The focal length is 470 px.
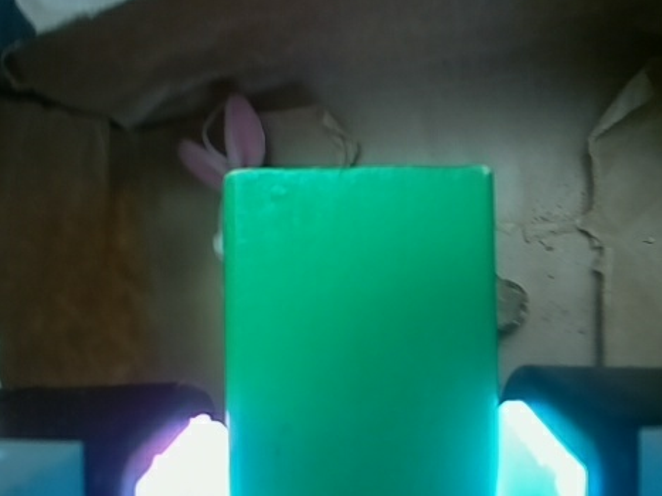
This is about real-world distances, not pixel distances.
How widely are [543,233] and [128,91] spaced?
16.6 cm

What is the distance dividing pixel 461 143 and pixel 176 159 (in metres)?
0.12

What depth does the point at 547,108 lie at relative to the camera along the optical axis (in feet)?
0.60

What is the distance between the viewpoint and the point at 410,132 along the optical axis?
0.19m

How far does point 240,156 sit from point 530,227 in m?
0.12

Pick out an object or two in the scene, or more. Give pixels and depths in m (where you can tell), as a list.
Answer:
- green block [359, 372]
- brown paper bag [645, 258]: 0.179 m

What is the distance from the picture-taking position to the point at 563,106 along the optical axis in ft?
0.60

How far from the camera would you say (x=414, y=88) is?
0.615ft

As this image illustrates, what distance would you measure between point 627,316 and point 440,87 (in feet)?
0.39

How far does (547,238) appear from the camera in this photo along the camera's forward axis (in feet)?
0.61

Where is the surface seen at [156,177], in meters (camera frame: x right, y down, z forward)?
(-0.074, -0.030, 0.199)

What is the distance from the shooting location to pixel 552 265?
7.31 inches

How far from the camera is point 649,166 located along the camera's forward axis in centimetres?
17.5

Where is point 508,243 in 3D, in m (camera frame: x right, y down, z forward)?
(0.072, -0.002, 0.188)

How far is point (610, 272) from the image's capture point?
0.18 metres
